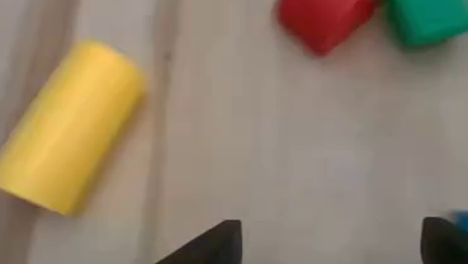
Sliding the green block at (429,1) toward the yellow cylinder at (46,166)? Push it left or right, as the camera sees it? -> left
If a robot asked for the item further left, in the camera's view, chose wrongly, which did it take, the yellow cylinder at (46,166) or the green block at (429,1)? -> the green block
